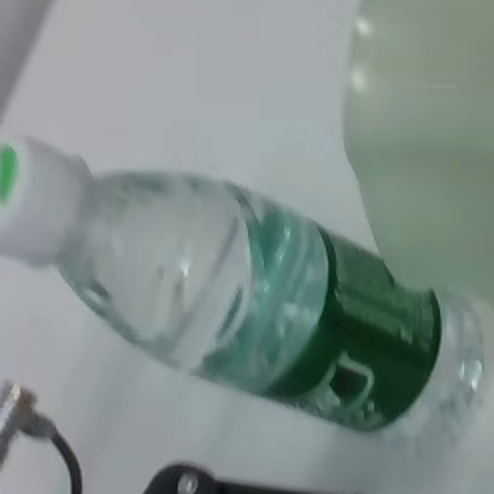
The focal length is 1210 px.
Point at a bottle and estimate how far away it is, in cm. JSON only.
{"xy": [225, 285], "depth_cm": 35.2}
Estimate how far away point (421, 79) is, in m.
0.441
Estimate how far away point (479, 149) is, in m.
0.437
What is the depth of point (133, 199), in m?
0.342
